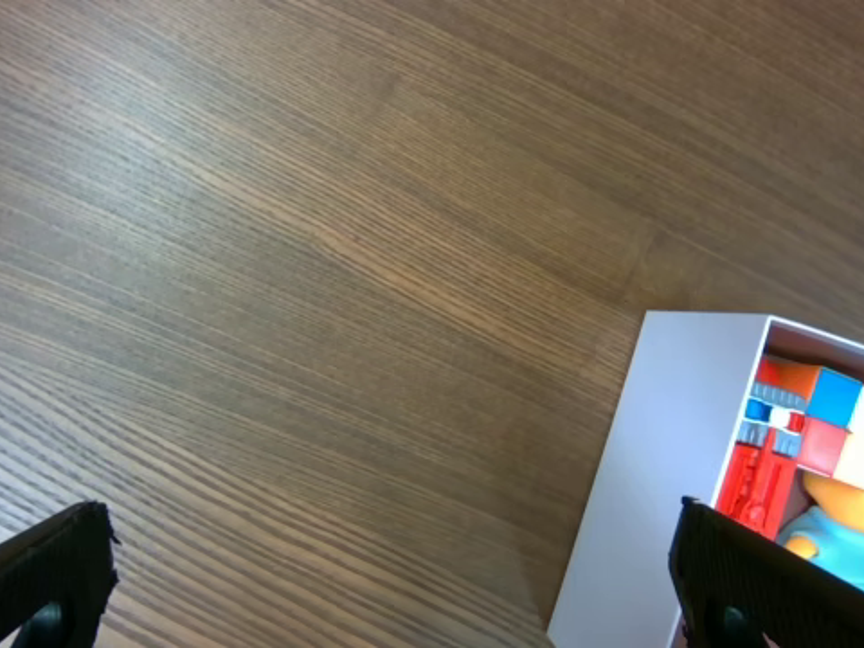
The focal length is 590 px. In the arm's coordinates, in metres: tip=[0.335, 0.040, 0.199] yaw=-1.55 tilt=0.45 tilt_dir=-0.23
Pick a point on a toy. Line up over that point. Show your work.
Toy: pixel (836, 531)
Where the gripper would land: (345, 382)
Error right in the image ≈ 0.262 m
Error up in the image ≈ -0.079 m
Image right, in the arm's axes = (cos(yaw), sin(yaw)) = (cos(-1.55), sin(-1.55)) = (0.021, -1.000)
Image up, in the arm's axes = (-sin(yaw), cos(yaw)) = (1.000, 0.021)
Move = error right × image right + error up × image up = 0.262 × (0.021, -1.000) + (-0.079) × (1.000, 0.021) = (-0.073, -0.264) m
Goal = tip + move = (0.335, 0.040) + (-0.073, -0.264) = (0.262, -0.224) m
Length of the move = √((-0.073)² + (-0.264)²) = 0.274 m
Lined up before moving (within 0.02 m)? 0.274 ≥ 0.02, so no
